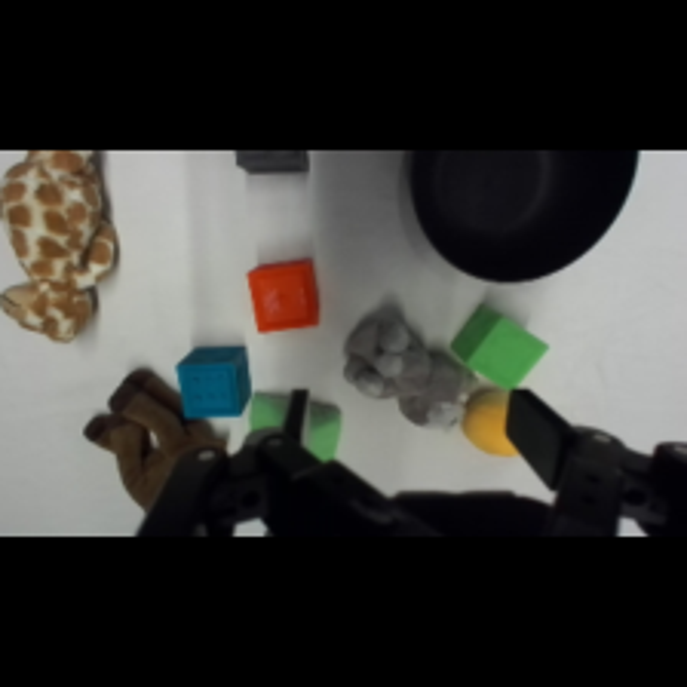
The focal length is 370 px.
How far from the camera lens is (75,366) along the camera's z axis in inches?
15.59

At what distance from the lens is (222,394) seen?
35.6cm

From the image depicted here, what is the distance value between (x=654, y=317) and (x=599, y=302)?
6.4 cm

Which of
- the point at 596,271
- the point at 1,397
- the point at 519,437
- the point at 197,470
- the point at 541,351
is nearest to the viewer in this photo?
the point at 197,470

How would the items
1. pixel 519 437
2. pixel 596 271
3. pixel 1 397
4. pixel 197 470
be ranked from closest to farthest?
1. pixel 197 470
2. pixel 519 437
3. pixel 596 271
4. pixel 1 397

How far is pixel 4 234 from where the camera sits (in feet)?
1.161

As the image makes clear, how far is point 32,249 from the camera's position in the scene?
0.993ft

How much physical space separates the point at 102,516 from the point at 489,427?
0.466 meters

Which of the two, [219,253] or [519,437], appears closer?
[519,437]

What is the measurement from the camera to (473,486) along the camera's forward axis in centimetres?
45.1

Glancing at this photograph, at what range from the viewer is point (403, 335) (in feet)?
1.099

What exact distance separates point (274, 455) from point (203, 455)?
0.020m

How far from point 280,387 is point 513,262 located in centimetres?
26.4

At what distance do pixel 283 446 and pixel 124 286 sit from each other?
13.66 inches

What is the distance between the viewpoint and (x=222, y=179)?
0.343m

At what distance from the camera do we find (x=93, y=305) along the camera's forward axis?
0.376 metres

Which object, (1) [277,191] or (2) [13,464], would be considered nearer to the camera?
(1) [277,191]

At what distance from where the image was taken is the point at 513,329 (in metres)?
0.339

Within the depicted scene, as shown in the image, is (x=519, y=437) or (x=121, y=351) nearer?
(x=519, y=437)

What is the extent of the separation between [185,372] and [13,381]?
8.44 inches

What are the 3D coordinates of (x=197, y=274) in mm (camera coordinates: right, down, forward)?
(-146, -74, 369)

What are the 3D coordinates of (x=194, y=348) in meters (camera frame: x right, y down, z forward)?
(-0.158, 0.000, 0.392)

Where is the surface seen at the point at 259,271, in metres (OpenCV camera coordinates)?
(-0.073, -0.066, 0.318)
